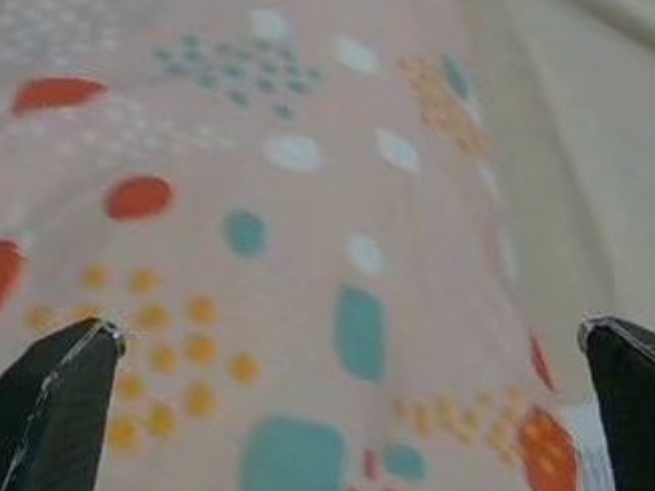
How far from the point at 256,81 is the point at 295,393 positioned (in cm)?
12.5

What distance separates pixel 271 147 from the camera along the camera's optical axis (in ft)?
0.870

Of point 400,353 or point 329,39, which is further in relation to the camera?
point 329,39

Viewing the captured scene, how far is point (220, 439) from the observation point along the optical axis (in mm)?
198

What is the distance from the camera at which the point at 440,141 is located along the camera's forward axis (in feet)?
1.023

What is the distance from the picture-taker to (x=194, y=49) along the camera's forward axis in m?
0.304

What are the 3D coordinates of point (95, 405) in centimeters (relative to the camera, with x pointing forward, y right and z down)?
(10.5, -3.0, 2.0)

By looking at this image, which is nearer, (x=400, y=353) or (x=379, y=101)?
(x=400, y=353)

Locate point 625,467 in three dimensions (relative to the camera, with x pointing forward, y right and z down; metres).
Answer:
(0.102, 0.036, 0.027)

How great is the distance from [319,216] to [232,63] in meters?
0.081

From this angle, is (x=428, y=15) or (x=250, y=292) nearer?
(x=250, y=292)

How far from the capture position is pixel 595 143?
446 millimetres

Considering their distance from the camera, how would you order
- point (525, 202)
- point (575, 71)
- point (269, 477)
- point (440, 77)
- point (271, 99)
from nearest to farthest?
point (269, 477)
point (271, 99)
point (440, 77)
point (525, 202)
point (575, 71)

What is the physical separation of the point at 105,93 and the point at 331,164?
79mm

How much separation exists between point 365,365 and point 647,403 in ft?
0.430

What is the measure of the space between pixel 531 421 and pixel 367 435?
2.30 inches

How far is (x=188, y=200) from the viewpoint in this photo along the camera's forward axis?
9.51 inches

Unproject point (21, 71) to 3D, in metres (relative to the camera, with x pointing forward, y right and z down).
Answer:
(0.287, -0.109, -0.062)

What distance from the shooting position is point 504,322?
0.263m

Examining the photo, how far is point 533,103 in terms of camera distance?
473 millimetres

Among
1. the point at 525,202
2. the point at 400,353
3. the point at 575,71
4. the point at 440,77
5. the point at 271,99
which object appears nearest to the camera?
the point at 400,353

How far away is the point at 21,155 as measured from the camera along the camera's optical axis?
9.72 inches

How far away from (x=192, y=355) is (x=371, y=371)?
0.049m
